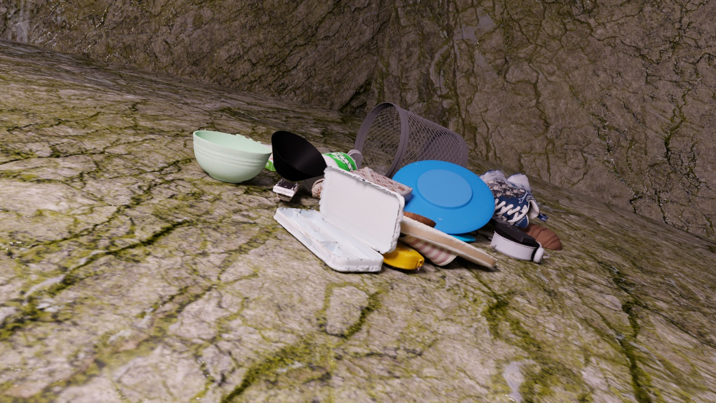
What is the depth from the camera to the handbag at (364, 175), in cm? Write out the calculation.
Edge pixels: (312, 185), (412, 189)
Physical span parallel to the image plane: about 19.5 cm
Span in the image = sqrt((412 - 312)^2 + (189 - 185)^2) = 100 px
Focal length: about 510 px
Depth = focal length * physical span / span in the image = 510 * 19.5 / 100 = 99.5 cm
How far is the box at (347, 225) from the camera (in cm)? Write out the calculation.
Edge pixels: (276, 209), (382, 258)
Physical span parallel to the image plane: about 17.8 cm
Span in the image = sqrt((382 - 276)^2 + (258 - 209)^2) = 117 px
Depth = focal length * physical span / span in the image = 510 * 17.8 / 117 = 77.6 cm
